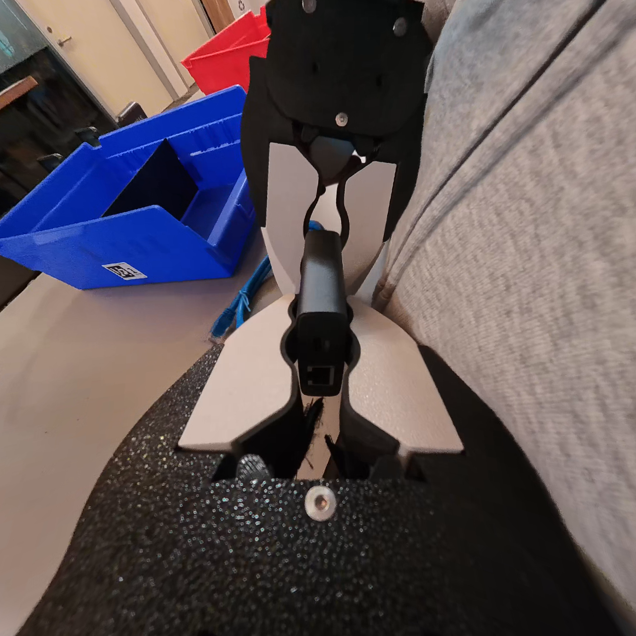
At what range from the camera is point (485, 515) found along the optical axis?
51mm

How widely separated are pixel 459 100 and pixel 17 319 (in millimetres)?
582

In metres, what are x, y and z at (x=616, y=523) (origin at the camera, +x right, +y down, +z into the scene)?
(0.052, 0.036, 0.046)

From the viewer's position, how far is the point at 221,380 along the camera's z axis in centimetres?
7.9

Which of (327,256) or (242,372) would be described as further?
(327,256)

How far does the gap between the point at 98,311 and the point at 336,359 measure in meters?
0.37

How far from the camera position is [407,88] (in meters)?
0.12

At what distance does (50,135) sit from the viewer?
290.0cm

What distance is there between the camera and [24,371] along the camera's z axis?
0.32 meters

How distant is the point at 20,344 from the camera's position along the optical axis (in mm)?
356

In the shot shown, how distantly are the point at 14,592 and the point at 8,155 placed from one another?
2.20 m

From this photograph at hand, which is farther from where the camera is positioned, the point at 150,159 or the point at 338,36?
the point at 150,159

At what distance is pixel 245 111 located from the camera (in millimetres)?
125

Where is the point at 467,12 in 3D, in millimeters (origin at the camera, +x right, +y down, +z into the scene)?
(44, -90, 79)

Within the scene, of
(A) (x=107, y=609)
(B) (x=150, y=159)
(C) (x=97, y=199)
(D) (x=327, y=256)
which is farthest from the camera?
(C) (x=97, y=199)

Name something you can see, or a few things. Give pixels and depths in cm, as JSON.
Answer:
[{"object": "pale tabletop", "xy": [86, 344], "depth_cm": 31.1}, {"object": "blue plastic bin", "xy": [137, 220], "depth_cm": 22.0}, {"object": "grey fabric partition", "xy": [516, 240], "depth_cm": 6.6}]

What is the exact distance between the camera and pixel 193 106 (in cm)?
33.0

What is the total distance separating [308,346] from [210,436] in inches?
1.69
